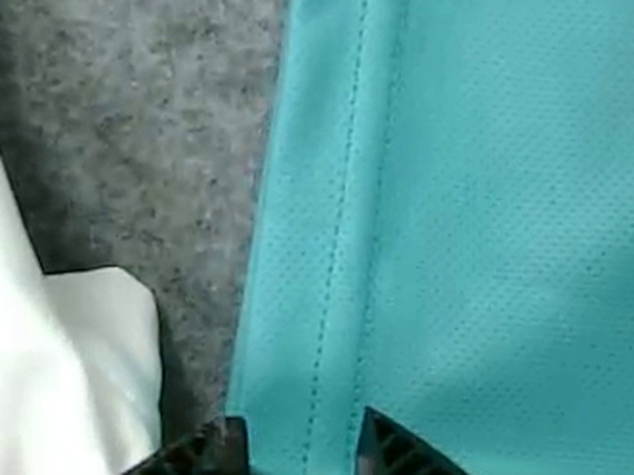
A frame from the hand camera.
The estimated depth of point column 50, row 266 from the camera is 148 mm.
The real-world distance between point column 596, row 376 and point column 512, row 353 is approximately 14 mm.
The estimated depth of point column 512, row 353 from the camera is 138 mm.
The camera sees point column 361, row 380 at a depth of 137 mm.
